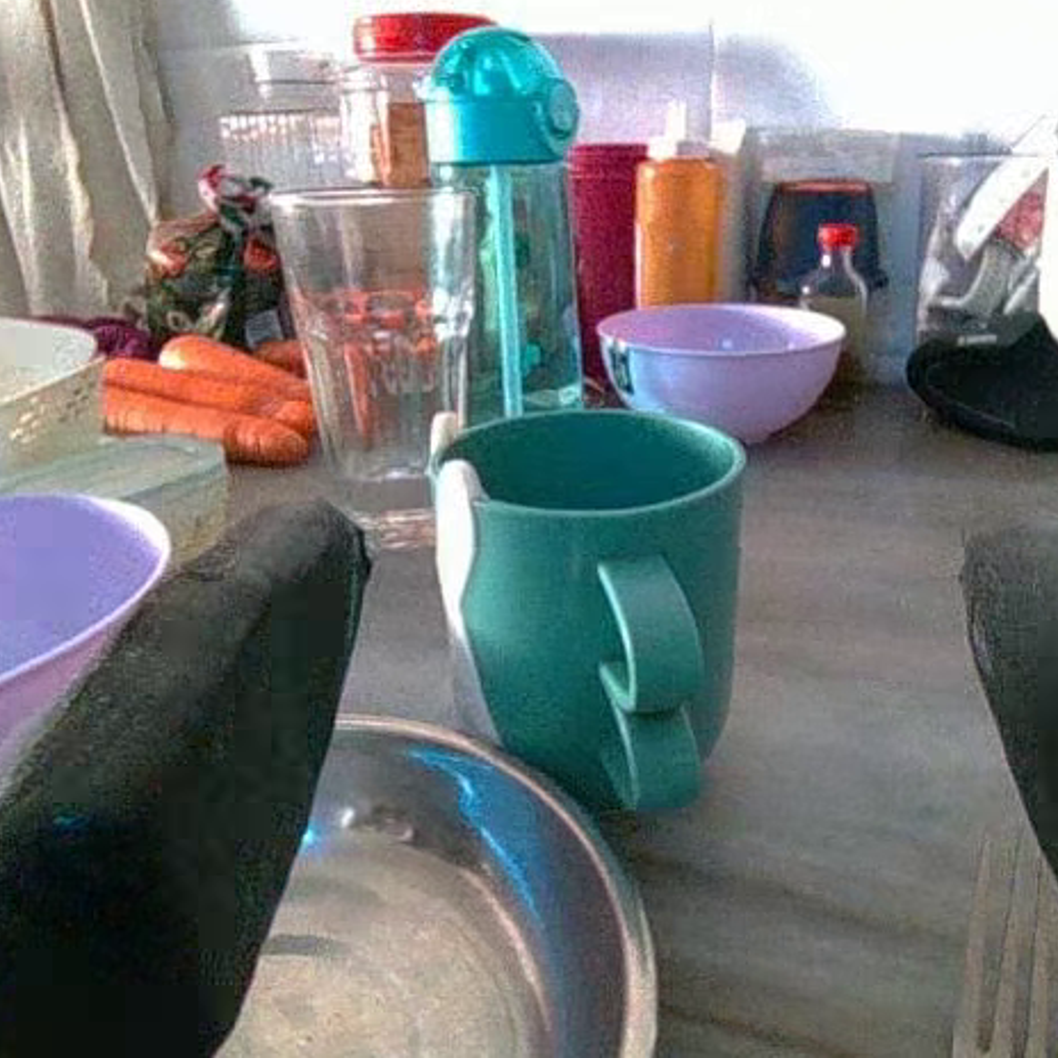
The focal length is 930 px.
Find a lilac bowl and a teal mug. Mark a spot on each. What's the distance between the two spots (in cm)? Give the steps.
Lilac bowl: at (733, 368), depth ~ 47.1 cm
Teal mug: at (587, 523), depth ~ 19.9 cm
Gap across the image ~ 9.9 cm
Depth gap = 47.1 - 19.9 = 27.2 cm
Total distance = sqrt(gap across the image**2 + depth gap**2) = sqrt(9.9**2 + 27.2**2) = 28.9 cm
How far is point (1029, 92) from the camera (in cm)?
57.3
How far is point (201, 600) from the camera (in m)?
0.07
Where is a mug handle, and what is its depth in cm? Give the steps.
Location: (653, 762)
Opposite edges: (649, 557), (655, 808)
Apparent size = sqrt((655 - 649)**2 + (808 - 557)**2) = 251 px
Physical size ~ 5.3 cm
Distance from the camera = focal length * physical size / apparent size = 930 * 5.3 / 251 = 19.6 cm
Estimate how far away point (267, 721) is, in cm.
7.2
